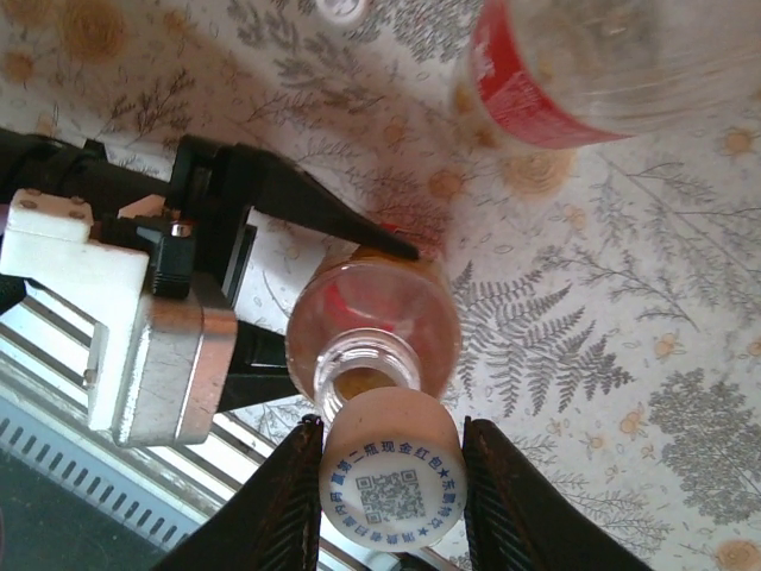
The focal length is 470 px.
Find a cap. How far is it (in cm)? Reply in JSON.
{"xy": [392, 469], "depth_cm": 8.5}
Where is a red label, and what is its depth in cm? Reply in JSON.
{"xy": [516, 101], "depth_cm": 13.9}
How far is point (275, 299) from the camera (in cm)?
30.9
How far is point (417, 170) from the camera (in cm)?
28.6
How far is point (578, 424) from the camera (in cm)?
32.1
